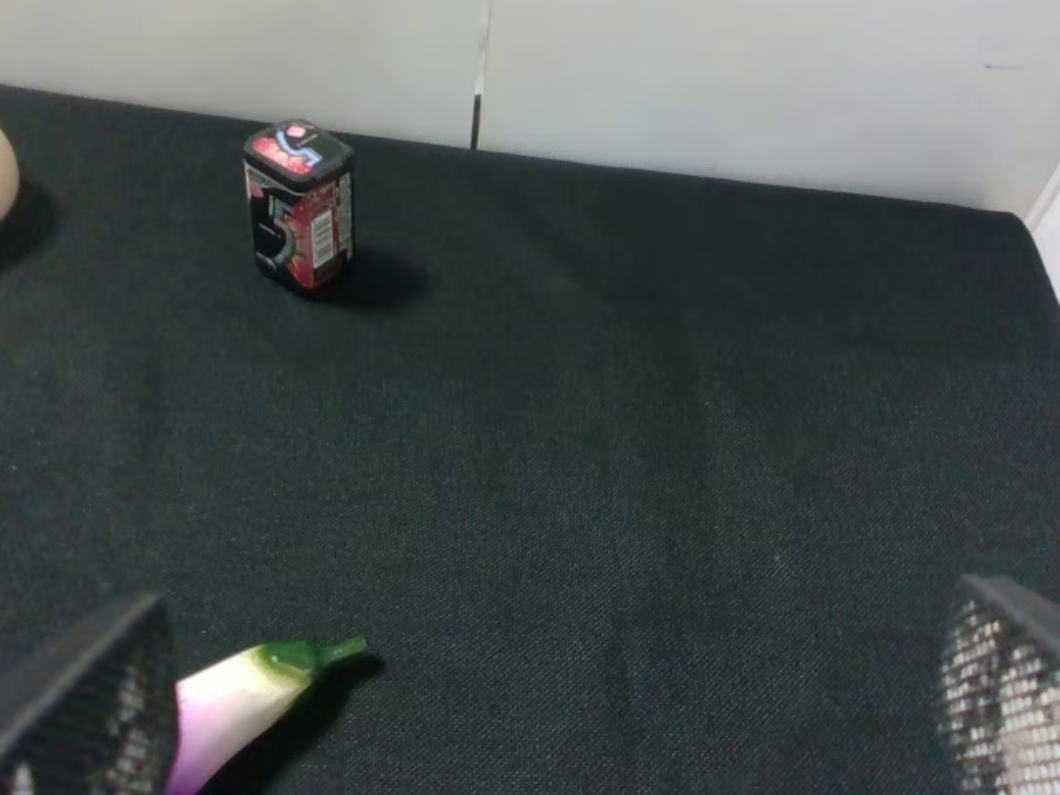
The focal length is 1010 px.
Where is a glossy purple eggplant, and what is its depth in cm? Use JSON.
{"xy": [250, 698], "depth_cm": 36.0}
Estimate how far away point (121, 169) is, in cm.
59.5
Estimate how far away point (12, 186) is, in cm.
54.6
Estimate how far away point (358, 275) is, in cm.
56.2
